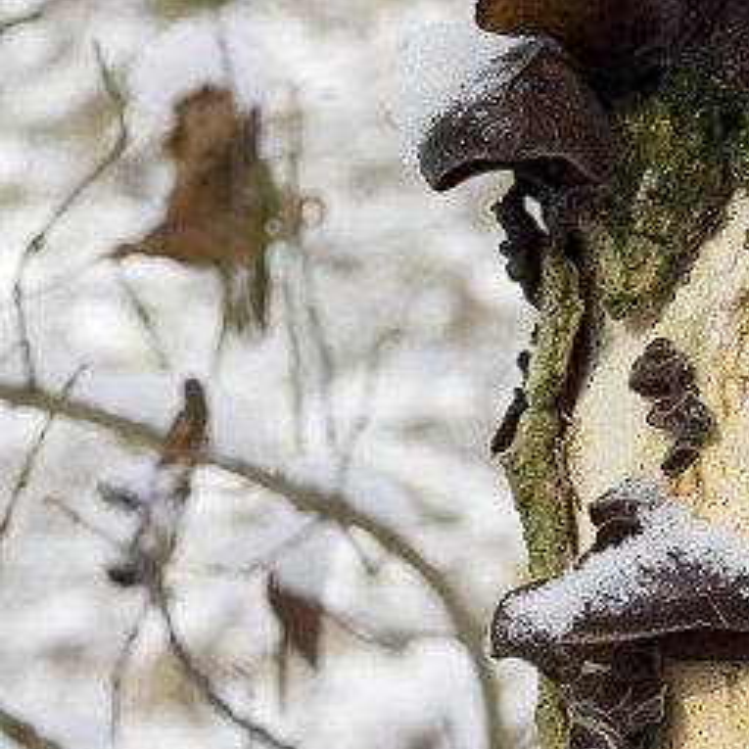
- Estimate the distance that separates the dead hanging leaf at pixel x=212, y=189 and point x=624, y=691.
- Looks like 350 mm.
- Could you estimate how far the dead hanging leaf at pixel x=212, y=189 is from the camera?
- 747 mm or so.
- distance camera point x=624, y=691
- 428 mm from the camera.
